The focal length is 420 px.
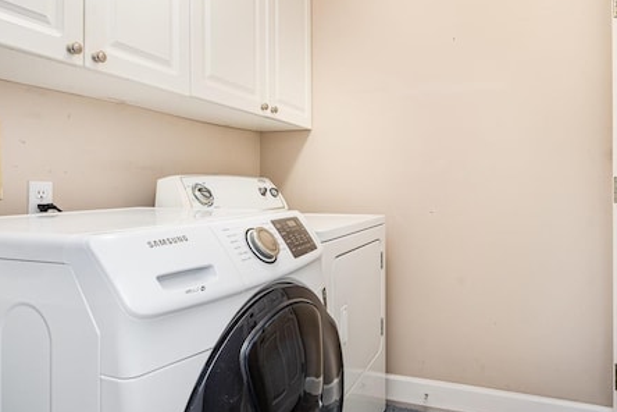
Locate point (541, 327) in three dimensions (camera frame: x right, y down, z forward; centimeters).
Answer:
(107, 56, 187)

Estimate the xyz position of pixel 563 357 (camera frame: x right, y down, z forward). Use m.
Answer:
(1.15, 0.68, 1.83)

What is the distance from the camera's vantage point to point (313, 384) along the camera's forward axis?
105cm

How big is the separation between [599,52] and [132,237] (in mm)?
1961

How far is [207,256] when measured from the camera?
2.78 ft

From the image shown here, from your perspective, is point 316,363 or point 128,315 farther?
point 316,363

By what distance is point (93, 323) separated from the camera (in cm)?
71

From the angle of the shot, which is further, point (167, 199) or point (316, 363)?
point (167, 199)

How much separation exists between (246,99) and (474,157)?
109cm

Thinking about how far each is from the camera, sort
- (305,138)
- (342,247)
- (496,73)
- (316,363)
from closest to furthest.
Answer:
(316,363), (342,247), (496,73), (305,138)

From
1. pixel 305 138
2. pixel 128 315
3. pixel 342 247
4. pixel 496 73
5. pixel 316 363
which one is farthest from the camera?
pixel 305 138

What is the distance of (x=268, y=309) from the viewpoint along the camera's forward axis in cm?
92

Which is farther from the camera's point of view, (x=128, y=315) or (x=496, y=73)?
(x=496, y=73)

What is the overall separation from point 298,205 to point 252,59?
0.88 m

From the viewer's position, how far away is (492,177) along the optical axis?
6.31ft

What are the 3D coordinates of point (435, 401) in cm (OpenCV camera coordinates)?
(63, 95, 207)

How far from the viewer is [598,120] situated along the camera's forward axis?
67.2 inches

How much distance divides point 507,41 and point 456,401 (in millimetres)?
1734

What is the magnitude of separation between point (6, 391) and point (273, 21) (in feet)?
5.43

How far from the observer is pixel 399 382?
215cm

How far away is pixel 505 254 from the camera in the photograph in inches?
75.4

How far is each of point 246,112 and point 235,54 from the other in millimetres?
232

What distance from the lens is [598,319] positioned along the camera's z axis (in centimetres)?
176
